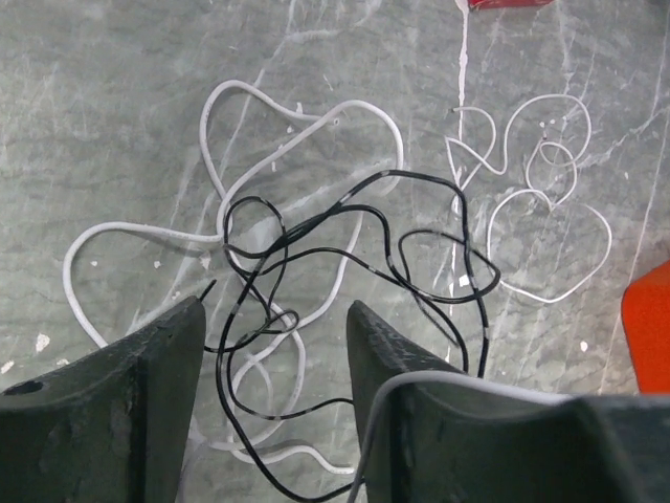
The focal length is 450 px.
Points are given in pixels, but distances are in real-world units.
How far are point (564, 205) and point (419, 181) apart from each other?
0.12m

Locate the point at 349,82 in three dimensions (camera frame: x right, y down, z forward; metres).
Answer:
(0.006, -0.084, 0.226)

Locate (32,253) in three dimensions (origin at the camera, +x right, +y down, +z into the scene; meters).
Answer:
(-0.108, 0.001, 0.151)

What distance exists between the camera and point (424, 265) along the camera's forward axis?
242mm

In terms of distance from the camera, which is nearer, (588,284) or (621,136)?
(588,284)

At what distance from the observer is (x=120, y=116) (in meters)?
0.17

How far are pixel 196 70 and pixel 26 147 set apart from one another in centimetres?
7.3

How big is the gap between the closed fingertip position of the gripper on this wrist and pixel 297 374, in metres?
0.07

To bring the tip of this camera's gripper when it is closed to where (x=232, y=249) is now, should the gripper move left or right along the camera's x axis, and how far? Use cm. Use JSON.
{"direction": "left", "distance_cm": 2.3}

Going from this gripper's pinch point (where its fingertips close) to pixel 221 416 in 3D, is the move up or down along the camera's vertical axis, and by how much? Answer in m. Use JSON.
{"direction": "down", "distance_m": 0.050}

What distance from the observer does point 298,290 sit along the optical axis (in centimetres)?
20.4

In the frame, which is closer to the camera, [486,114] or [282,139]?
[282,139]

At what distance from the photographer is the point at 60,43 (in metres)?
0.16

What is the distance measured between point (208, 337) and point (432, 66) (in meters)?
0.19

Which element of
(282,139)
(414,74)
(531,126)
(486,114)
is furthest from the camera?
(531,126)

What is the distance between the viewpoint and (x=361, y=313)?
5.20 inches

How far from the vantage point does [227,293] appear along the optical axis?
0.19 m

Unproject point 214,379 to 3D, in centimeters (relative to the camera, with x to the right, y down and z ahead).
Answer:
(-5.0, 5.3, 18.2)

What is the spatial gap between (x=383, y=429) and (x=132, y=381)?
5.2cm

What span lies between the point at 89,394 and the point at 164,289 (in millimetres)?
109

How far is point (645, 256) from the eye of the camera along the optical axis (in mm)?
350

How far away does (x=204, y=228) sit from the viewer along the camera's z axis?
184mm

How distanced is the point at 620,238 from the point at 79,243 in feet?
1.13

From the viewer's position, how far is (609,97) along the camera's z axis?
0.34 metres

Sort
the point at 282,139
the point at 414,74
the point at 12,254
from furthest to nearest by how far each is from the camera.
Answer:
1. the point at 414,74
2. the point at 282,139
3. the point at 12,254

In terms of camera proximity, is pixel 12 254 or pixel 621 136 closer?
pixel 12 254

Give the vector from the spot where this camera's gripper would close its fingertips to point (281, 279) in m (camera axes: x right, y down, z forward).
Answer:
(-0.004, -0.006, 0.052)
